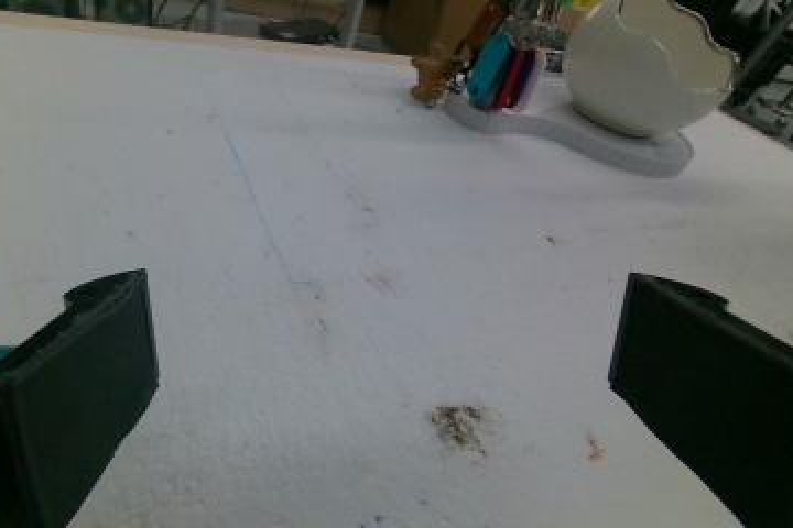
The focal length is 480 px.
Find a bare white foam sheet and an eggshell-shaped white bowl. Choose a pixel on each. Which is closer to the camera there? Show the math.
Bare white foam sheet: pixel (388, 256), depth ≈ 23.8 cm
Eggshell-shaped white bowl: pixel (648, 69), depth ≈ 36.3 cm
Compare the depths: 23.8 < 36.3
Answer: bare white foam sheet
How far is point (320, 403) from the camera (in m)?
0.17
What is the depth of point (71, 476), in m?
0.06
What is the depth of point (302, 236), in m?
0.23
